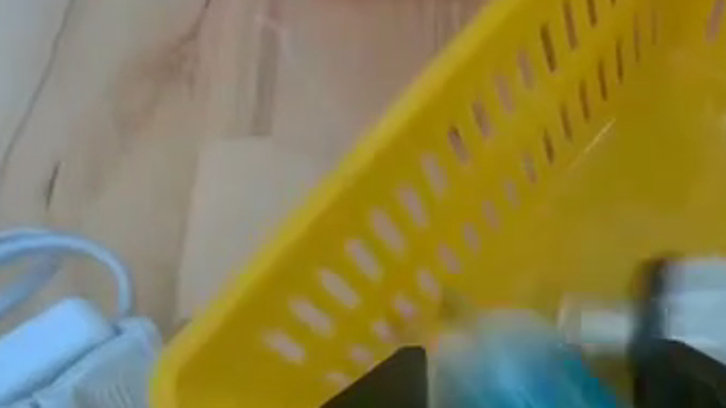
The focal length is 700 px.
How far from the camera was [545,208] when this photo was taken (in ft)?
0.54

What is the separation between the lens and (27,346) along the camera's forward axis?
161 mm

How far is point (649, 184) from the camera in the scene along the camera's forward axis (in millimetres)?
160

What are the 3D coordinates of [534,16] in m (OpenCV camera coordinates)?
(0.033, -0.036, 0.132)

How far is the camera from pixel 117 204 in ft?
0.68

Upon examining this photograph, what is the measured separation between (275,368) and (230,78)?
0.367 ft

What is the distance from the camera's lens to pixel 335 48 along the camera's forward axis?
0.21m

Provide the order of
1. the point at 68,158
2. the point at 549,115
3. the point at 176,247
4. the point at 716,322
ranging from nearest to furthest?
the point at 716,322 → the point at 549,115 → the point at 176,247 → the point at 68,158

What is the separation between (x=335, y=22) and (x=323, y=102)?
27mm

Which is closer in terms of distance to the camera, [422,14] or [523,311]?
[523,311]

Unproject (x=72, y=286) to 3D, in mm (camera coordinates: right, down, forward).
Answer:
(-70, 21, 185)

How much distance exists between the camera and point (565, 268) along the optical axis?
15.7 cm

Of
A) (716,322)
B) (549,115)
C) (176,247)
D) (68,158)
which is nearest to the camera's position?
(716,322)

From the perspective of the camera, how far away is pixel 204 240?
19.4 cm

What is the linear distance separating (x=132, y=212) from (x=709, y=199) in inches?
5.97

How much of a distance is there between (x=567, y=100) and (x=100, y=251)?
0.377 ft

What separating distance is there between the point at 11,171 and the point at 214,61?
0.220 ft

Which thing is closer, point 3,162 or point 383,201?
point 383,201

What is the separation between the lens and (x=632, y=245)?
0.509ft

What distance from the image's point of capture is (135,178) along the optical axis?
0.21 m

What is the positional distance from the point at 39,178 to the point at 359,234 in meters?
0.13

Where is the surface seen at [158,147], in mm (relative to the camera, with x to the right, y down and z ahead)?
(-56, -15, 212)

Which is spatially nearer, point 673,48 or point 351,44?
point 673,48
